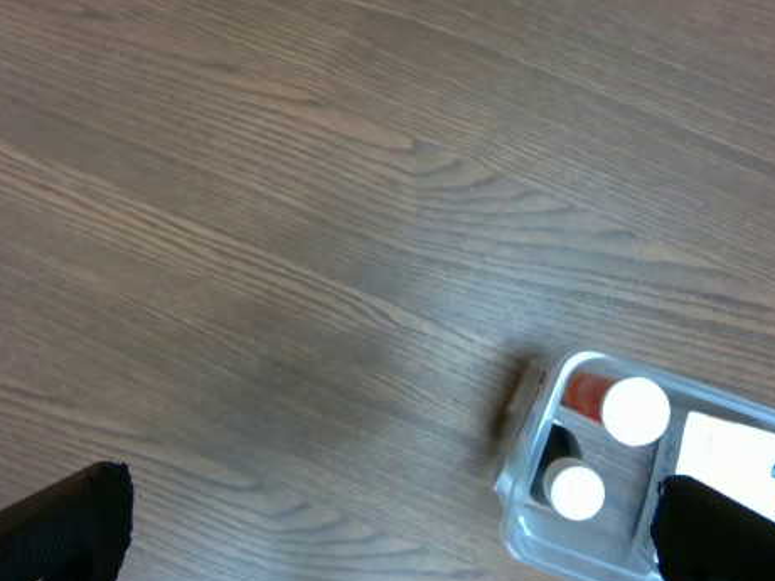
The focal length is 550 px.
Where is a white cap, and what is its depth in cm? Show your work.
Location: (634, 401)
Endpoints: (602, 411), (669, 411)
Apparent size = 669 - 602 = 67 px
Physical size ≈ 3.5 cm
Depth = focal length · physical size / apparent size = 550 · 3.5 / 67 = 28.7 cm
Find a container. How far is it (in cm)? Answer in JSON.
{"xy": [597, 551], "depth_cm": 40.9}
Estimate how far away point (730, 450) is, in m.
0.374
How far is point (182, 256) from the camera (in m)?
0.412
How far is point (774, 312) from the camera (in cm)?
42.3
